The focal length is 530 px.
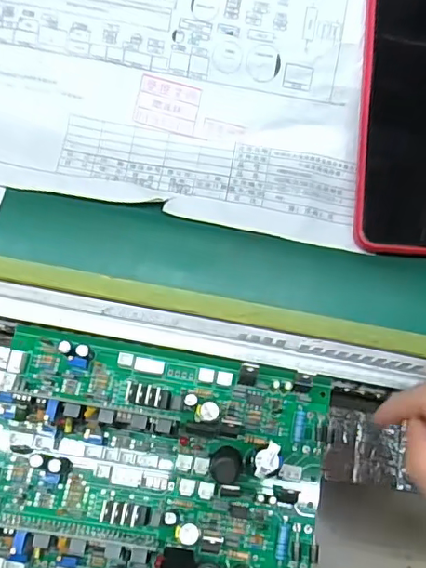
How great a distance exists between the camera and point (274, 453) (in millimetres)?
248

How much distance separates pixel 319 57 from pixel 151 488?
26.6cm

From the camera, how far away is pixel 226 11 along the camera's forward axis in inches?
12.91

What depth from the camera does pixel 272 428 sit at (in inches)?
11.06

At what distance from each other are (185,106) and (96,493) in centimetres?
22.9

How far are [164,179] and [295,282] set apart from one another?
3.88 inches

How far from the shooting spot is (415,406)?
0.24m

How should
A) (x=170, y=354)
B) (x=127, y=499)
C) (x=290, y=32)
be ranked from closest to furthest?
(x=127, y=499) < (x=170, y=354) < (x=290, y=32)

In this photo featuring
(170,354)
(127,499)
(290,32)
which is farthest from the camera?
(290,32)

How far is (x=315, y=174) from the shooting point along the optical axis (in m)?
0.32

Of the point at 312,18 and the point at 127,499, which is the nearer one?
the point at 127,499

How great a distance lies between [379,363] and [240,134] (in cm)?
15.9

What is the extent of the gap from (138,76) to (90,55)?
0.03m

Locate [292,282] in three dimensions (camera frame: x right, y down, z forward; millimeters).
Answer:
(46, -1, 302)

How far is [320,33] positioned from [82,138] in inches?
6.05

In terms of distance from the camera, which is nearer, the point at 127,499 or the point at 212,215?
the point at 127,499

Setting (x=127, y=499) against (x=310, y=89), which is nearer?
(x=127, y=499)

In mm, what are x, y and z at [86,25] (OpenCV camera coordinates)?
(-74, -149, 330)

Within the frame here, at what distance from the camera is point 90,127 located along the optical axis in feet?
1.08

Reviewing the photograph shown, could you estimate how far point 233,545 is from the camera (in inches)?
10.15

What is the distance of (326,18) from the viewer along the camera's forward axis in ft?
1.08

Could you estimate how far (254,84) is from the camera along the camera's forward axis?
329 mm

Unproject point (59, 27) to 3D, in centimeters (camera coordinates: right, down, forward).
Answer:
(-8.9, -14.8, 33.0)
